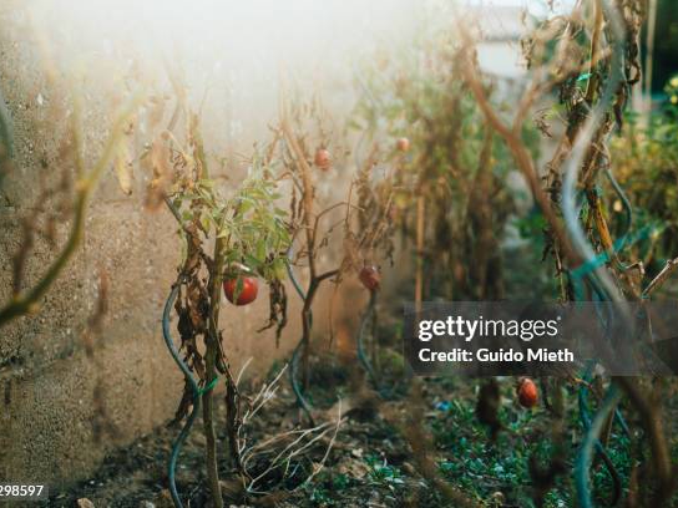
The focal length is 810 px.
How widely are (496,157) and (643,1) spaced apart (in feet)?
8.76

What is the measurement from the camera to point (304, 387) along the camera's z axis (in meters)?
2.56

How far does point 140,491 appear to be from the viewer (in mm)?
2004

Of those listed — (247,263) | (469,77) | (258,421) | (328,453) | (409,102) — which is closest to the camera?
(469,77)

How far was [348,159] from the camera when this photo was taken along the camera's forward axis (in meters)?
3.84

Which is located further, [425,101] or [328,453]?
[425,101]

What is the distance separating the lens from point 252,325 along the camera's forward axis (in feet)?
9.72

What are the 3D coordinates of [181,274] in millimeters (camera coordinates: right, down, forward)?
(-326, 43, 1683)

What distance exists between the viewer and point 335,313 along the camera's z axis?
368 cm

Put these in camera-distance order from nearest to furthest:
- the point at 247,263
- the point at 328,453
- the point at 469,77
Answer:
the point at 469,77, the point at 247,263, the point at 328,453

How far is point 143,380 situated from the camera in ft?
7.59

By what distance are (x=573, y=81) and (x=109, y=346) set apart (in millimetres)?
1339

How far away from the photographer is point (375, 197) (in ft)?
9.49

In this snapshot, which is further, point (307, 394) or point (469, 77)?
point (307, 394)

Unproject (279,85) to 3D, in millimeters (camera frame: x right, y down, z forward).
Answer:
(-169, -481, 2318)

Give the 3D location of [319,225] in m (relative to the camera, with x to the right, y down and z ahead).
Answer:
(-0.08, -0.12, 3.52)

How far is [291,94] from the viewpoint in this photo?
263 centimetres

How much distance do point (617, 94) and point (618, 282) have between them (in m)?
0.47

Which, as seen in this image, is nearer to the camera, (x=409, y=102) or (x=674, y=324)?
(x=674, y=324)

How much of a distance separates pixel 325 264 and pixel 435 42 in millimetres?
1099

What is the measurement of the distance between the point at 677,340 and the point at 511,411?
0.58 m

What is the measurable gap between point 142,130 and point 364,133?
4.34 feet

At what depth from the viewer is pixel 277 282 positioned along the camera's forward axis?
1945mm
